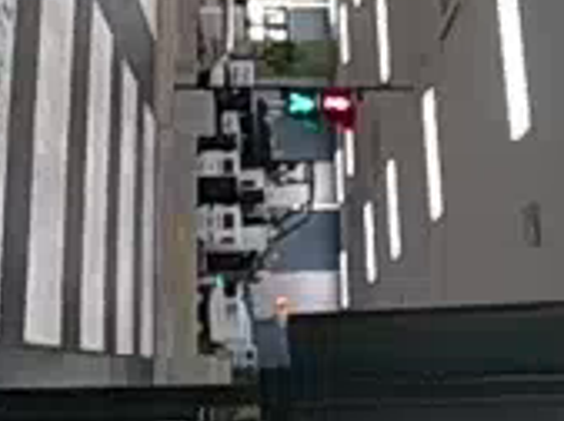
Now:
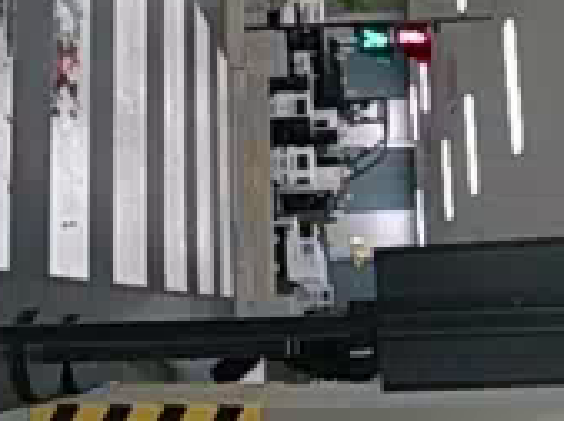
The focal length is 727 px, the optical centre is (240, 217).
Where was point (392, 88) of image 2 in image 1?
[318, 151]
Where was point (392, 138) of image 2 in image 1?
[317, 200]
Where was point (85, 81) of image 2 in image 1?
[2, 133]
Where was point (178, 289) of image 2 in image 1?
[94, 348]
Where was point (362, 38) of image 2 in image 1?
[289, 102]
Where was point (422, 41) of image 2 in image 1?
[346, 108]
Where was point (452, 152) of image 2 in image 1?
[374, 215]
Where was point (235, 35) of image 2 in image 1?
[164, 92]
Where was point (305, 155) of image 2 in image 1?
[231, 214]
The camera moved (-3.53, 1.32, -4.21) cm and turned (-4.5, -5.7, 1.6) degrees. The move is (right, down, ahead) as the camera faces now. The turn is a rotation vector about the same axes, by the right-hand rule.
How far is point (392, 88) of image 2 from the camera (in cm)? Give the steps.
Match in image 1: (318, 151)
Lens distortion: small
With the camera's turn undone = (318, 151) rotated by (4.5, 5.7, -1.6) degrees = (391, 88)
Disparity in x = 391 - 392 = -1 px, too small to triangulate
Depth ≈ 741.3 cm
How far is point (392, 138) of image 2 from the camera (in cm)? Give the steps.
Match in image 1: (317, 200)
Lens distortion: small
With the camera's turn undone = (317, 200) rotated by (4.5, 5.7, -1.6) degrees = (390, 139)
Disparity in x = 390 - 392 = -2 px, too small to triangulate
Depth ≈ 738.8 cm
